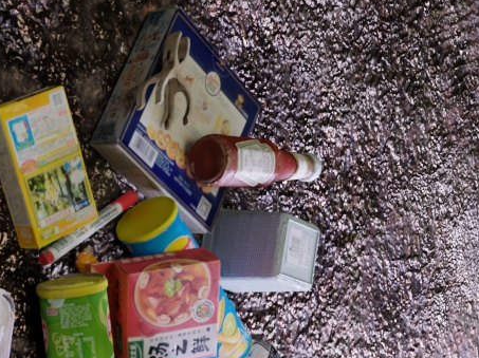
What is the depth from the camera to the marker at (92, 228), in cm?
100.2
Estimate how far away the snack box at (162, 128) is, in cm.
107.5
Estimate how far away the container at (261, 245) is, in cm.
113.7
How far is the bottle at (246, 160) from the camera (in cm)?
109.9
